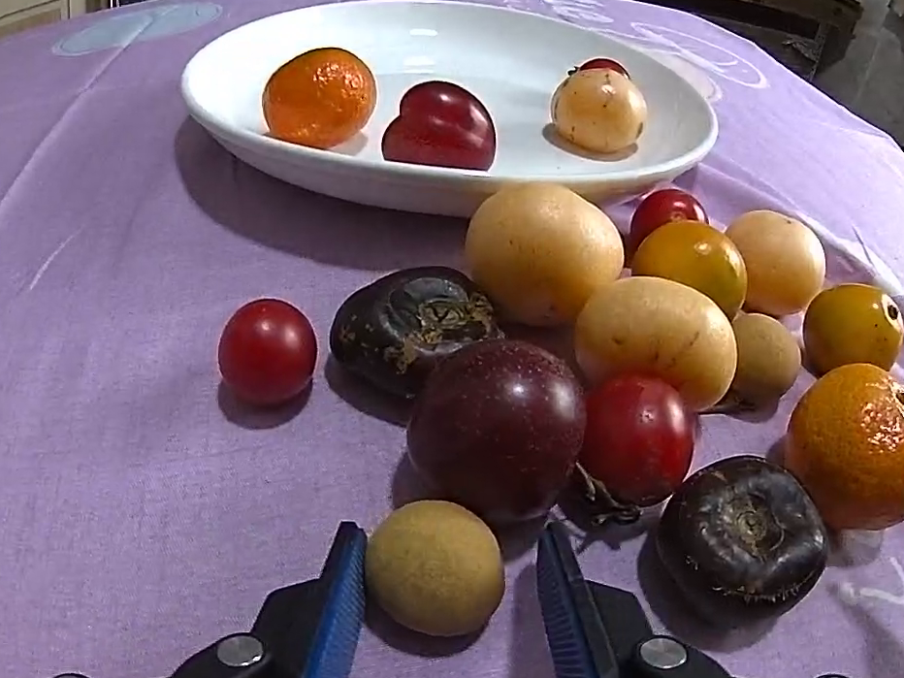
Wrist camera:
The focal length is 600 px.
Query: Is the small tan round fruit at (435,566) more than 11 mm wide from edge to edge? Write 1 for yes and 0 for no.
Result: 1
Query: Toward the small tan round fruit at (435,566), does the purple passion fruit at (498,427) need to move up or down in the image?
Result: down
